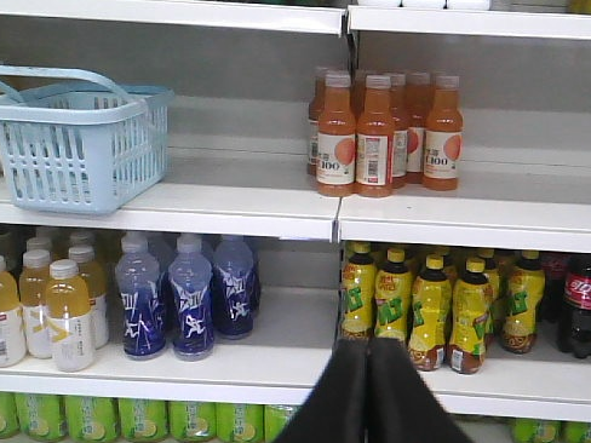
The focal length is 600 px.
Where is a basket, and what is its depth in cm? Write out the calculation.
Position in the image: (72, 153)
Edges: (68, 213), (77, 70)
Span in the image = sqrt((77 - 68)**2 + (213 - 70)**2) = 143 px
Physical span ~ 20.0 cm
Distance from the camera = focal length * physical span / span in the image = 600 * 20.0 / 143 = 83.9 cm
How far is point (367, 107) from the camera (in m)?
0.968
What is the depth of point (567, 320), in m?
1.101
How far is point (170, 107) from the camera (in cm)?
119.0
